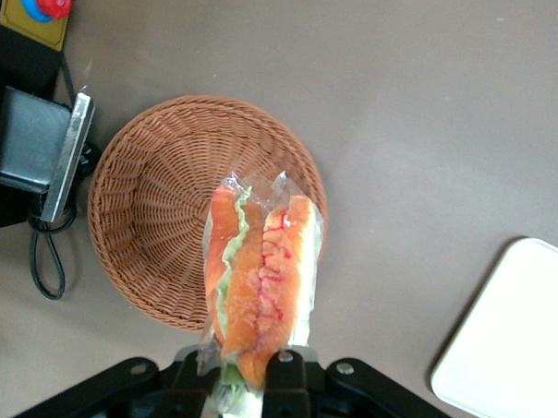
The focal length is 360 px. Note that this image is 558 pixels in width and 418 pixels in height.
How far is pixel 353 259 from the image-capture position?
493 millimetres

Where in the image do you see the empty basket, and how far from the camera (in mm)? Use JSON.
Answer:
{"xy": [158, 199], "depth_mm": 472}

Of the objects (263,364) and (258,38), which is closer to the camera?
(263,364)

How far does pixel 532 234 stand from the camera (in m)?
0.48

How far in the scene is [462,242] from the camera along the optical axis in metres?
0.48

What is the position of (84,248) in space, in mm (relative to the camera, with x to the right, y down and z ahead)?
(-273, 56, 501)

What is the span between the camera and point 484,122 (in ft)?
1.51

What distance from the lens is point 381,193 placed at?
1.570 feet

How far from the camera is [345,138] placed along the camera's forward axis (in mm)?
469

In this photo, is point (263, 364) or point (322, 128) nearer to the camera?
point (263, 364)

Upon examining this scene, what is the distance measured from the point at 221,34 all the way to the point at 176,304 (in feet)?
1.16

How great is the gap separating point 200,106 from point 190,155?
0.245 ft

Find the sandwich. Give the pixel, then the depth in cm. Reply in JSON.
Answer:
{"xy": [258, 279], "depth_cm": 13.2}

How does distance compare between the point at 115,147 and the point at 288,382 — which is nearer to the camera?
the point at 288,382

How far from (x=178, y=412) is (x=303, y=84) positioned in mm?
434

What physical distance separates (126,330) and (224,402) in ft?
1.52

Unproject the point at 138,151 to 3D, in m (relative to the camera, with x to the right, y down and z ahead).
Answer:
(-0.176, -0.071, 0.449)

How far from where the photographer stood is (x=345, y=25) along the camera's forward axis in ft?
1.47

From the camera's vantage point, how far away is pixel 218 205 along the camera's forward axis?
0.561ft
